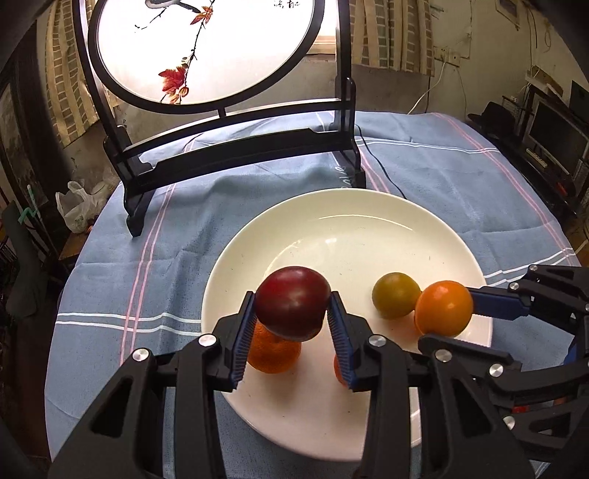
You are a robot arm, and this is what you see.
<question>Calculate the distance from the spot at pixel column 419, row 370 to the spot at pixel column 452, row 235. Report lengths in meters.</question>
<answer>0.183 metres</answer>
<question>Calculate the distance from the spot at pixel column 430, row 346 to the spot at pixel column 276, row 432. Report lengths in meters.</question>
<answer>0.107 metres</answer>
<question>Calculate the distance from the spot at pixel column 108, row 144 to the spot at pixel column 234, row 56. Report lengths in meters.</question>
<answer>0.209 metres</answer>
